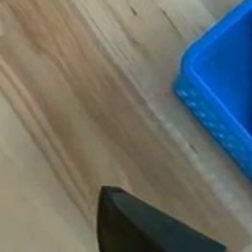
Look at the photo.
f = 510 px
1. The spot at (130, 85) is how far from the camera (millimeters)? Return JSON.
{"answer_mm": 282}
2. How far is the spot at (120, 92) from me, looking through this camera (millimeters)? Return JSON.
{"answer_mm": 281}
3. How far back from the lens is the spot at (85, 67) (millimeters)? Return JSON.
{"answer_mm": 276}
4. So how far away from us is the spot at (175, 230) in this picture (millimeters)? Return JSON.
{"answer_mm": 87}
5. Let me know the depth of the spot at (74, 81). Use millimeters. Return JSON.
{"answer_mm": 274}
